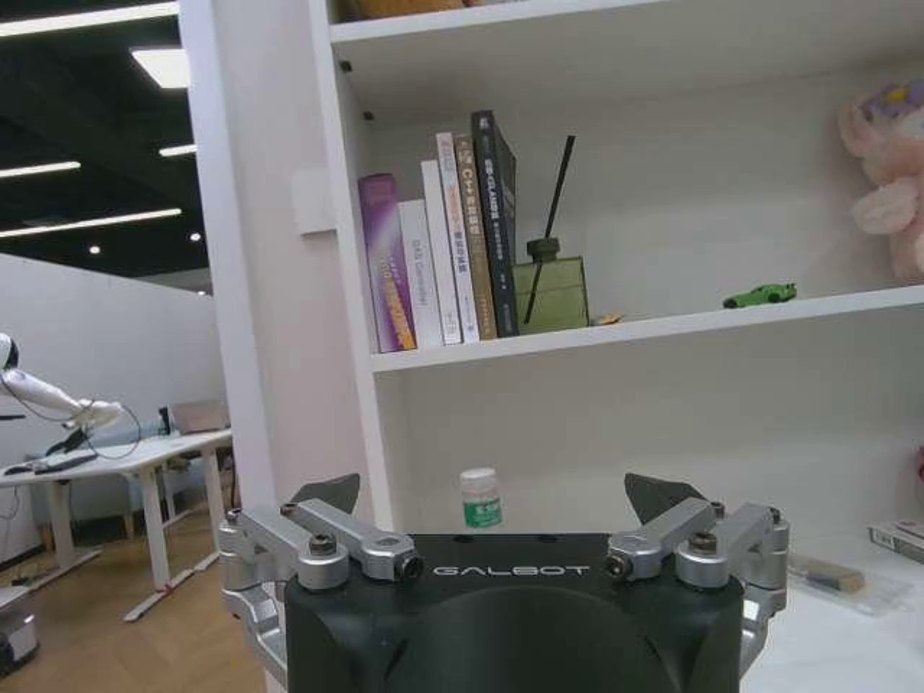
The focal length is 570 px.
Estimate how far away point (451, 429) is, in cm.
83.5
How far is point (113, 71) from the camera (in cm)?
483.0
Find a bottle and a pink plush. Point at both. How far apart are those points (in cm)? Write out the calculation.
Bottle: at (480, 482), depth ≈ 61.2 cm
Pink plush: at (881, 129), depth ≈ 74.1 cm
Gap in the image plane ≈ 68.8 cm
Depth gap = 74.1 − 61.2 = 12.9 cm
Distance = √(gap in the image plane² + depth gap²) = √(68.8² + 12.9²) = 70.0 cm
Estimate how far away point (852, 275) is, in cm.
81.8
